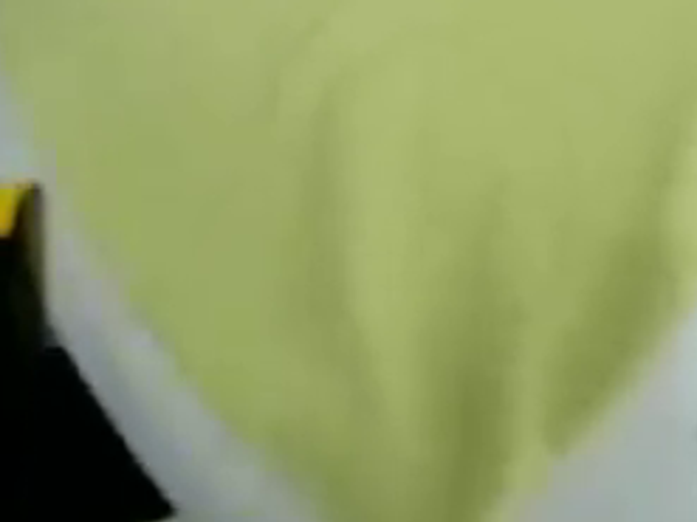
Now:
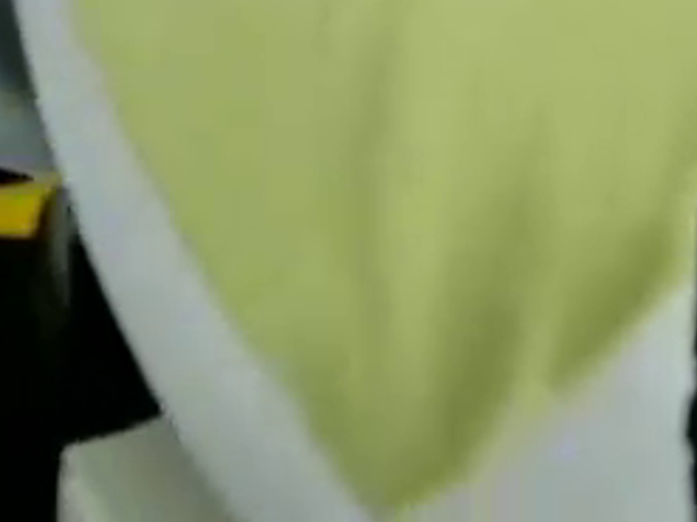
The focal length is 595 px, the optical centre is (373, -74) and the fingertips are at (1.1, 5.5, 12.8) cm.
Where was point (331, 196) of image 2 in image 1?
[297, 290]
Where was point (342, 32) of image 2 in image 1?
[285, 123]
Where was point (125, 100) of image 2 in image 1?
[86, 220]
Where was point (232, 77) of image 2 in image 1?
[184, 185]
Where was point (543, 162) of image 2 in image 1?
[509, 221]
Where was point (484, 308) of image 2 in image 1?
[467, 376]
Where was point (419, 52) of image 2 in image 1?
[364, 131]
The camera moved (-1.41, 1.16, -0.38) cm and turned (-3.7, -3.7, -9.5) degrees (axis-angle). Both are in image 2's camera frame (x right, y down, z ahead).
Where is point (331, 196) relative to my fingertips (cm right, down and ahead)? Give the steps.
In image 1: (297, 290)
Lens distortion: too large to triangulate
Depth ≈ 14.2 cm
Right of the camera ≈ -1.1 cm
Down from the camera ≈ 7.0 cm
From the fingertips = (right, down, depth) - fingertips = (-1.1, 7.0, 14.2) - (1.1, 5.5, 12.8) = (-2.2, 1.5, 1.4) cm
Would closing now pinch that exact spot? maybe
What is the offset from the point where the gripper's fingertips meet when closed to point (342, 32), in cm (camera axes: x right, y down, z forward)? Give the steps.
In image 1: (285, 123)
Lens distortion: too large to triangulate
Depth ≈ 17.4 cm
Right of the camera = (x - centre x) * depth / focal length = (342 - 373) * 17.4 / 595 = -0.9 cm
Down from the camera = (y - centre y) * depth / focal length = (32 - (-74)) * 17.4 / 595 = 3.1 cm
From the fingertips = (right, down, depth) - fingertips = (-0.9, 3.1, 17.4) - (1.1, 5.5, 12.8) = (-2.0, -2.4, 4.6) cm
Would closing now pinch that exact spot? no
